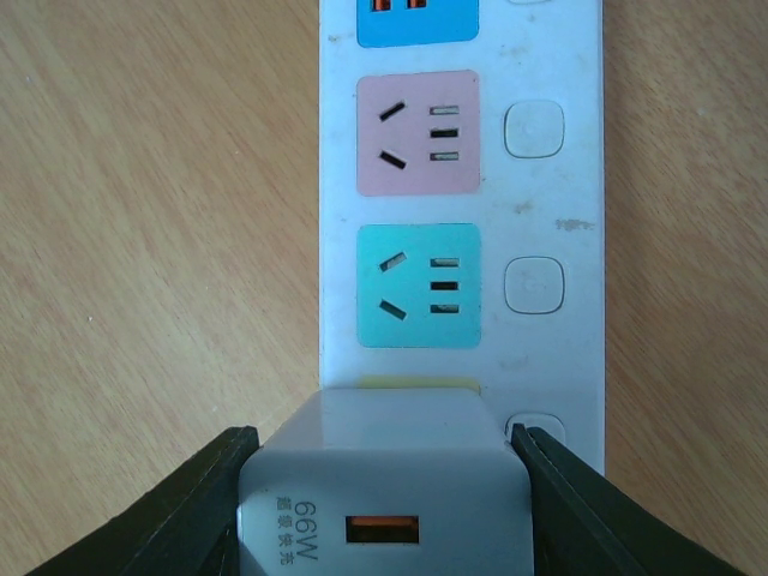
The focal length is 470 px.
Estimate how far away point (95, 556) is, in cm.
5.2
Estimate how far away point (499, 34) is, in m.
0.125
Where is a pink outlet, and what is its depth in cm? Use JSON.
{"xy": [417, 119], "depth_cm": 12.8}
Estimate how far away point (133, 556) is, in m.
0.052
